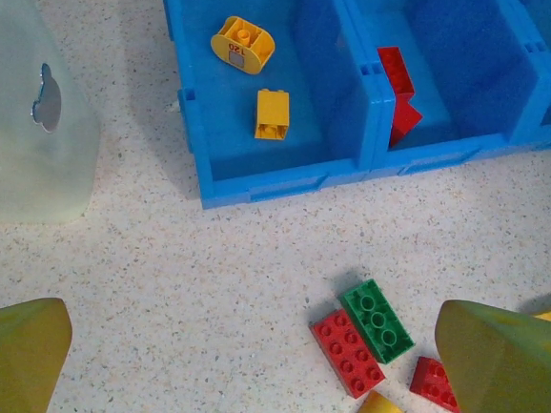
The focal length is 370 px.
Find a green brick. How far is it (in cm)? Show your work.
Pixel: (377, 324)
Endpoints: (360, 332), (393, 311)
Size in pixels = √((393 − 360)² + (332 − 311)²) = 39 px
True size ≈ 3.5 cm
Depth = focal length × true size / size in pixels = 370 × 3.5 / 39 = 33.2 cm
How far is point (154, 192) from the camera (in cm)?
37.0
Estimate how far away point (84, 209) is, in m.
0.355
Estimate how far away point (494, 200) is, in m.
0.388
